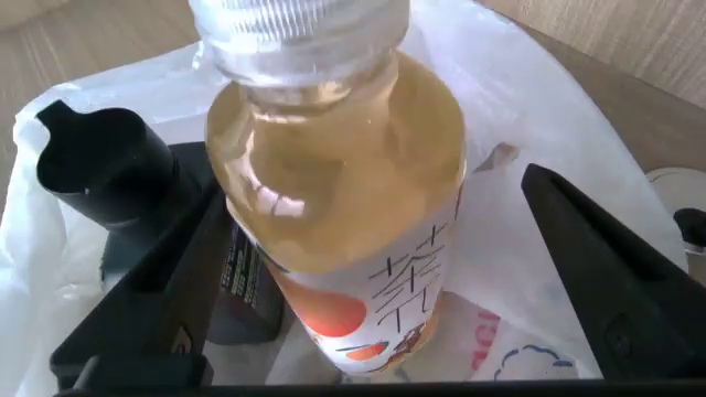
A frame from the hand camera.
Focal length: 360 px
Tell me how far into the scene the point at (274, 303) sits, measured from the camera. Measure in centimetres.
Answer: 18.2 cm
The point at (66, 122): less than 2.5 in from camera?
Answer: Nope
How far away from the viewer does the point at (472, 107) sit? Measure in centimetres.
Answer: 19.9 cm
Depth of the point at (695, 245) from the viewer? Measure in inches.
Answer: 8.0 in
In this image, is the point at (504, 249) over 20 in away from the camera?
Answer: Nope
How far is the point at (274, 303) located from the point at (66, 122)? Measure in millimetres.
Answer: 117 mm
